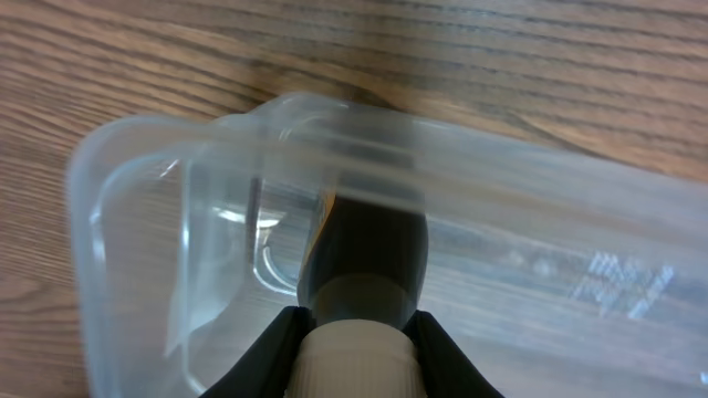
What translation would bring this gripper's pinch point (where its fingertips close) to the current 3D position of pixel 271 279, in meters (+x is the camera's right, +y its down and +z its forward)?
(-0.045, 0.009, 0.099)

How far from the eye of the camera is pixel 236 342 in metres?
0.219

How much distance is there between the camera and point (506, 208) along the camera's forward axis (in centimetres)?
16.9

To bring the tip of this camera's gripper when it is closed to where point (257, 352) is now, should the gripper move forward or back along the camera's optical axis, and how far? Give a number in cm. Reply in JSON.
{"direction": "back", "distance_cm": 2.7}

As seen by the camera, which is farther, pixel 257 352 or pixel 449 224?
pixel 449 224

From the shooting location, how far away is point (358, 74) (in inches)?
5.89

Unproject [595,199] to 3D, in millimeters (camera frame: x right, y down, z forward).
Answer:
(111, 0, 165)

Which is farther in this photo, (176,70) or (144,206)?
(144,206)

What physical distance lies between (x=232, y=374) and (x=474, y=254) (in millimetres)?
146

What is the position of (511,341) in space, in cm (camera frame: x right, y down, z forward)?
(9.0, 8.1, 20.6)

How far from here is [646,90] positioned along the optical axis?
143mm

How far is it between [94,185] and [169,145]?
51mm

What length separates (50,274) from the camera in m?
0.212

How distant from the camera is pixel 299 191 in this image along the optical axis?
17.0 cm

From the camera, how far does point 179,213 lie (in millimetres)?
182

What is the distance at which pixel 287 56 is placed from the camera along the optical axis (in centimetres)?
14.9

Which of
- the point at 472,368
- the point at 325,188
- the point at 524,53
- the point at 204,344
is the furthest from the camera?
the point at 204,344

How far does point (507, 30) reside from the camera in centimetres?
13.8

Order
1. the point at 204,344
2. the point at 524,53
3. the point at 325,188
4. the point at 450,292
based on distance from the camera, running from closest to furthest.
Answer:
the point at 524,53, the point at 325,188, the point at 450,292, the point at 204,344

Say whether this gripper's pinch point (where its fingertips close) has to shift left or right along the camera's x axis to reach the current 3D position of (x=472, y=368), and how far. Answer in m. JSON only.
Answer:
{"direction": "right", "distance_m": 0.022}

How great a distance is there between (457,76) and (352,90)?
44 mm

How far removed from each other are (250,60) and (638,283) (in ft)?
0.714

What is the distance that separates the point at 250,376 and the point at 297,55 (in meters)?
0.126

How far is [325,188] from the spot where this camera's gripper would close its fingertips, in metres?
0.084

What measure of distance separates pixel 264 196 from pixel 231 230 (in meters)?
0.028

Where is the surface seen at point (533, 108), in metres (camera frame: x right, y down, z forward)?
(0.075, -0.038, 0.150)

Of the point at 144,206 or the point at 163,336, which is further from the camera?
the point at 163,336
